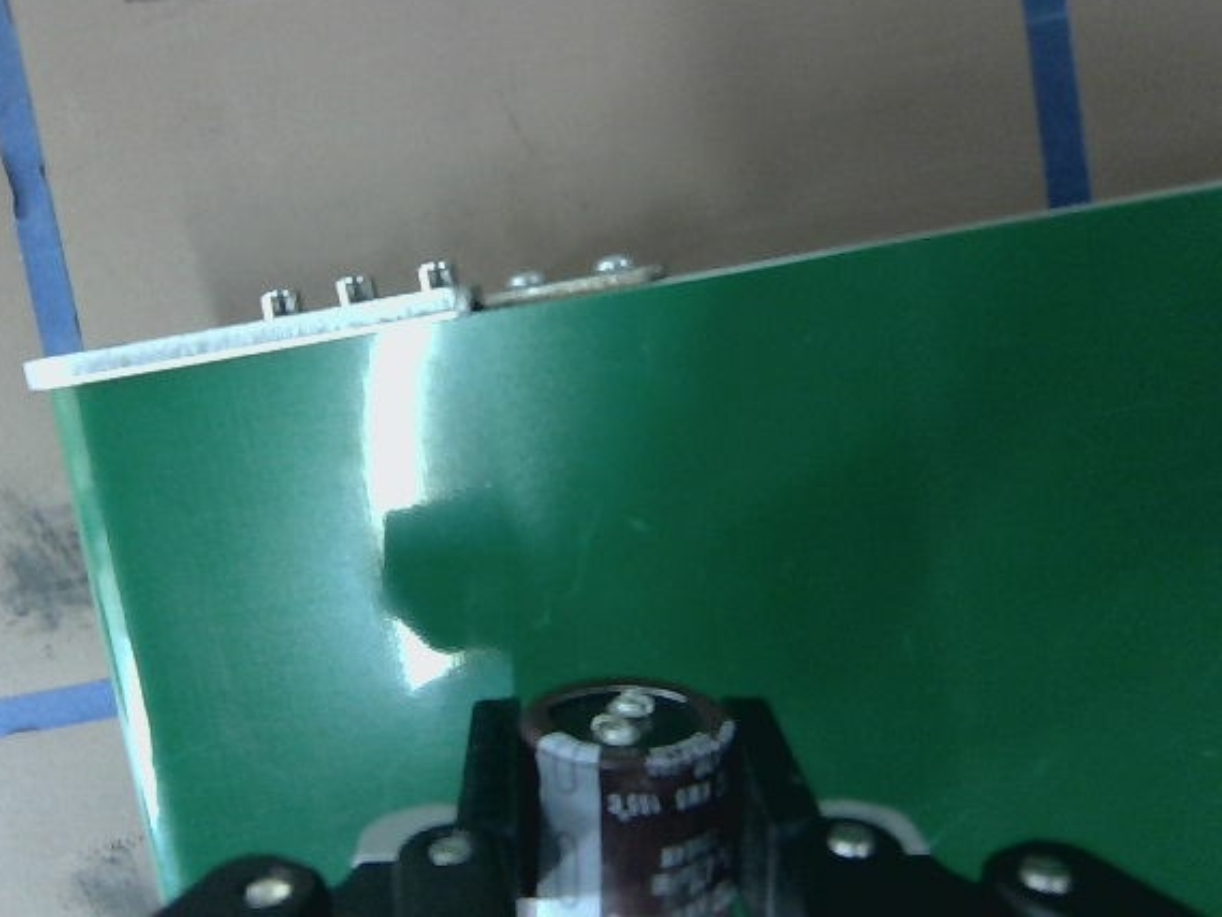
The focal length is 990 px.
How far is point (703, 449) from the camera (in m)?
0.17
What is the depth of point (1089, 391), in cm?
16.9
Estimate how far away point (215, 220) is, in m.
0.24
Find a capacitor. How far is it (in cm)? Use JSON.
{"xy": [632, 754], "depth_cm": 13.3}
